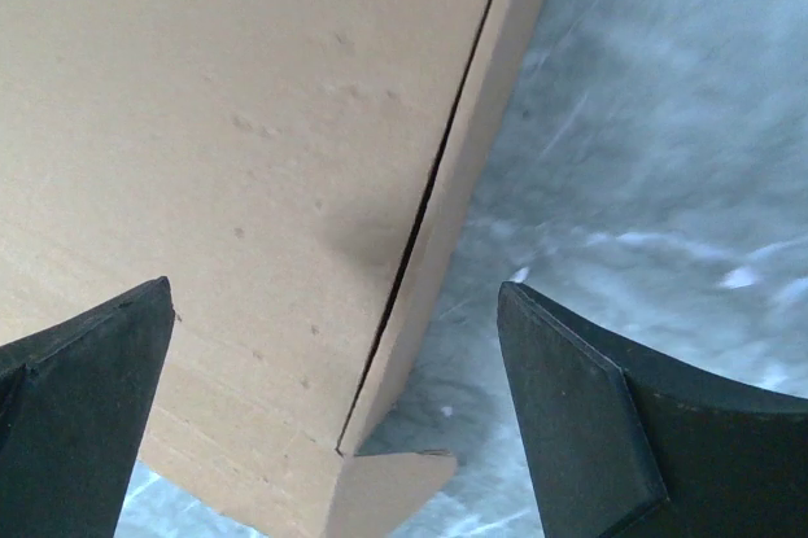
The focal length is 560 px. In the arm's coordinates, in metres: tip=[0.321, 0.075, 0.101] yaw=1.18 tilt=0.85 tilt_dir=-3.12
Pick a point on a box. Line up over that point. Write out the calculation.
Box: at (210, 87)
Spot straight below the gripper: (382, 272)
Gap right in the image ≈ -0.065 m
Gap up in the image ≈ 0.061 m
Image right, in the arm's axes = (cos(yaw), sin(yaw)) = (cos(1.18), sin(1.18)) = (0.381, 0.925)
Image up, in the arm's axes = (-sin(yaw), cos(yaw)) = (-0.925, 0.381)
Move = gap right × image right + gap up × image up = -0.065 × (0.381, 0.925) + 0.061 × (-0.925, 0.381) = (-0.081, -0.037) m
Goal = tip + move = (0.321, 0.075) + (-0.081, -0.037) = (0.240, 0.038) m
Distance to move = √((-0.081)² + (-0.037)²) = 0.089 m
Lined up before the move (within 0.02 m)? 0.089 ≥ 0.02, so no
